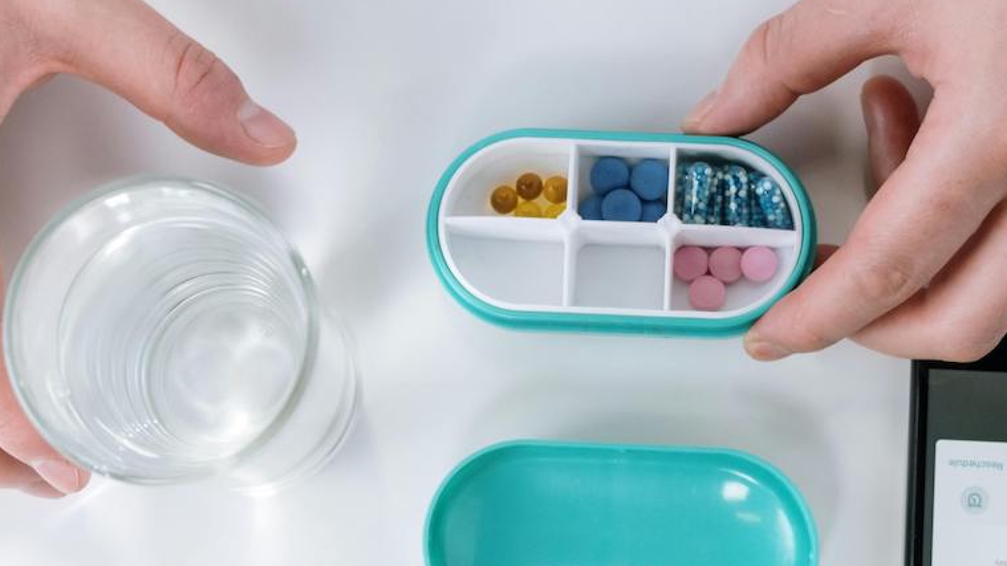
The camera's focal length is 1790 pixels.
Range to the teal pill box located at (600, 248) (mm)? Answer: Approximately 454 mm.
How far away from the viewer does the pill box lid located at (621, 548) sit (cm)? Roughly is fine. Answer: Approximately 46 cm.
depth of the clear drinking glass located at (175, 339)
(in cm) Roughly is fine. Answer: Approximately 46 cm.
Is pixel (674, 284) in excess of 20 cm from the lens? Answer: Yes.
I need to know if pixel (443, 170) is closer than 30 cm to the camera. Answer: No.
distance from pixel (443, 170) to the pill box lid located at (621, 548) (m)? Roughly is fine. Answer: Approximately 0.11 m.
